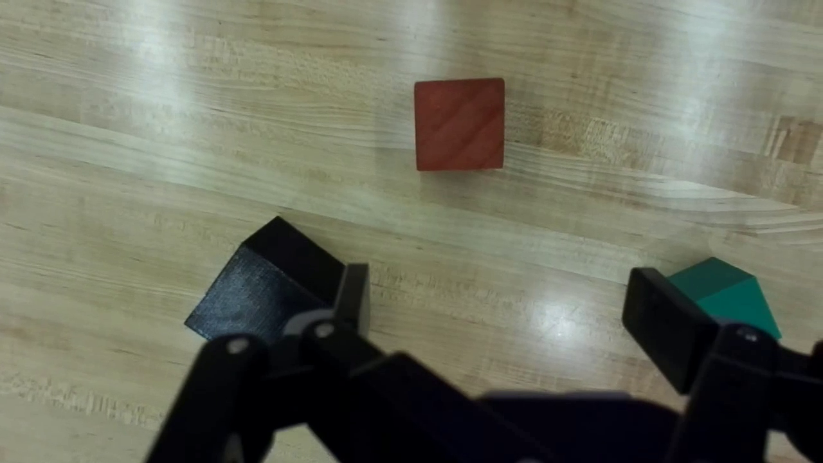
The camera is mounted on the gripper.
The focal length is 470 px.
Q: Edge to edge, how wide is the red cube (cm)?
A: 4.8 cm
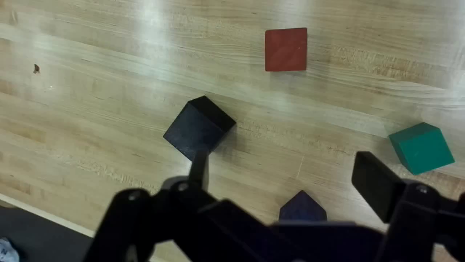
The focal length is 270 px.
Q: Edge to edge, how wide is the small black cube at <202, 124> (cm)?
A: 8.6 cm
